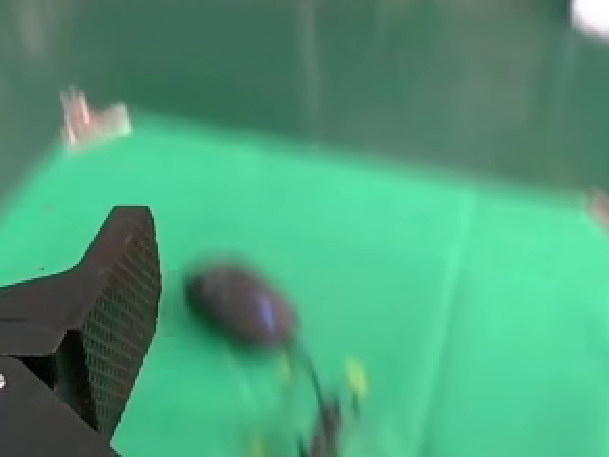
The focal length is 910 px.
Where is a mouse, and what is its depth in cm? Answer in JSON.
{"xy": [235, 300], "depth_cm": 67.7}
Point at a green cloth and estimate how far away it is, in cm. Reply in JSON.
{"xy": [456, 283], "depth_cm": 73.1}
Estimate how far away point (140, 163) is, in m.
0.825
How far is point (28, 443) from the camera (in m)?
0.095
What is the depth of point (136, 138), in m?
0.852
